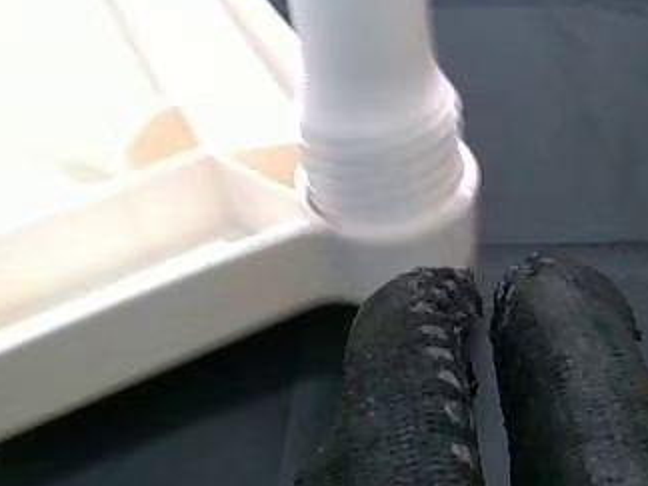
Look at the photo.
Q1. please estimate depth for the spot at pixel (127,227)
A. 11.7 cm
B. 24.8 cm
A1. B

Q2. Can you tell how far the spot at pixel (583,225) is from the camera?
A. 55.1 cm
B. 38.5 cm
C. 26.9 cm
D. 79.0 cm
A2. C

Q3. How far is it from the spot at pixel (127,227) over to the spot at pixel (409,9)?
A. 18.9 cm
B. 11.2 cm
C. 6.7 cm
D. 31.8 cm
A3. B

Q4. Along the optical axis, what's the offset from the spot at pixel (583,413) to the spot at pixel (433,261)?
A. 14.8 cm
B. 62.4 cm
C. 7.2 cm
D. 30.4 cm
A4. A

Q5. How far does the spot at pixel (75,347) lie from the point of view of this shot?
A. 39.0 cm
B. 21.0 cm
A5. B

Q6. I need to know which of the spot at pixel (409,9) and the spot at pixel (477,13) is farther from the camera.
A. the spot at pixel (477,13)
B. the spot at pixel (409,9)
A6. A

Q7. How far does the spot at pixel (75,347) sit from the spot at pixel (583,225)?
A. 16.4 cm
B. 8.3 cm
A7. A

